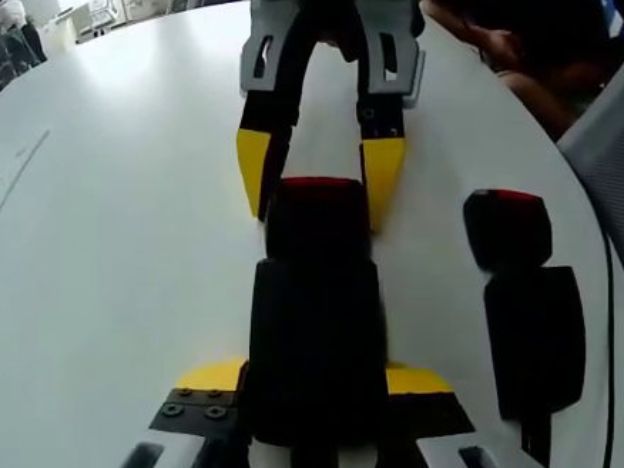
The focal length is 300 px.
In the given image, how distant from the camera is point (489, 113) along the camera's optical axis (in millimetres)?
247

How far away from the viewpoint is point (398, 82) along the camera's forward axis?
128mm

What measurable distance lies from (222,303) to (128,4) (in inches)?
190.55

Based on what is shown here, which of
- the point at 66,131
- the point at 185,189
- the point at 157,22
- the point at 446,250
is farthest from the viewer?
the point at 157,22

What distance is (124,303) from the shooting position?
13.9 cm

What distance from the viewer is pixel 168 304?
14.1 cm

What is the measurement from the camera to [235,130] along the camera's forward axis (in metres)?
0.22

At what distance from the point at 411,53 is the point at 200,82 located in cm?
23.0

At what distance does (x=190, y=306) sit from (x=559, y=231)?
0.25 metres

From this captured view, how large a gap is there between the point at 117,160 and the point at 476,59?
1.501 ft

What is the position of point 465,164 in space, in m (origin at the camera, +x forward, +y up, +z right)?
(0.202, 0.051, 0.115)

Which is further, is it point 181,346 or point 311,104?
point 311,104

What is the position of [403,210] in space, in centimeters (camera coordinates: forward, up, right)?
(17.6, 1.4, 5.5)

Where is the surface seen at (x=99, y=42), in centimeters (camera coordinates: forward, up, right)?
(43.7, 41.2, -46.8)

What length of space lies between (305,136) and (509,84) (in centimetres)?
52.8

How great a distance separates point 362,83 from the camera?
13.7 centimetres

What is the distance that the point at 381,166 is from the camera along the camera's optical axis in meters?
0.14

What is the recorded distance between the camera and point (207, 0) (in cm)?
167.2

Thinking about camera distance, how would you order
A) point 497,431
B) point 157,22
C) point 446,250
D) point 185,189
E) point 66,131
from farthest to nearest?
point 157,22
point 66,131
point 185,189
point 446,250
point 497,431

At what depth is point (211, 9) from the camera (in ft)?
1.55

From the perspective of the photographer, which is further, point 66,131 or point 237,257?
point 66,131

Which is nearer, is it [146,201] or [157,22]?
[146,201]

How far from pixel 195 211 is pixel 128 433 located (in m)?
0.13
